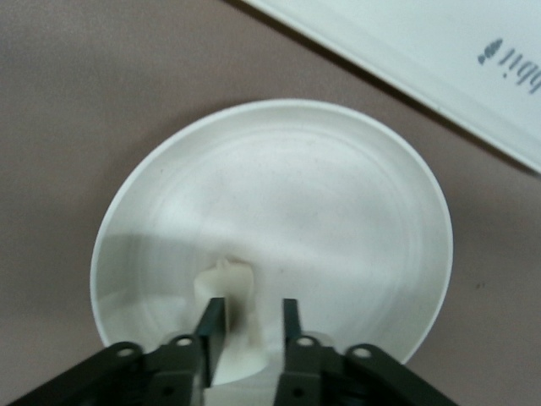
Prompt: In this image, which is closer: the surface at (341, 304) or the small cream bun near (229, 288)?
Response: the small cream bun near (229, 288)

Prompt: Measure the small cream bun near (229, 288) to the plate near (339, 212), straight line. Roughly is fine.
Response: about 3 inches

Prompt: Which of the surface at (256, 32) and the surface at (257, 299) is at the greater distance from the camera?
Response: the surface at (257, 299)

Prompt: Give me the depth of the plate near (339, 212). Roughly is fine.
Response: about 7 inches

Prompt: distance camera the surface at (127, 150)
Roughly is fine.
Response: about 6 inches

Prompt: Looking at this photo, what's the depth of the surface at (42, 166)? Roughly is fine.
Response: about 6 inches

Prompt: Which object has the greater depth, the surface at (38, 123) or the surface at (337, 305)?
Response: the surface at (337, 305)

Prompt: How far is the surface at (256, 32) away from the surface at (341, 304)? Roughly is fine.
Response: about 6 inches

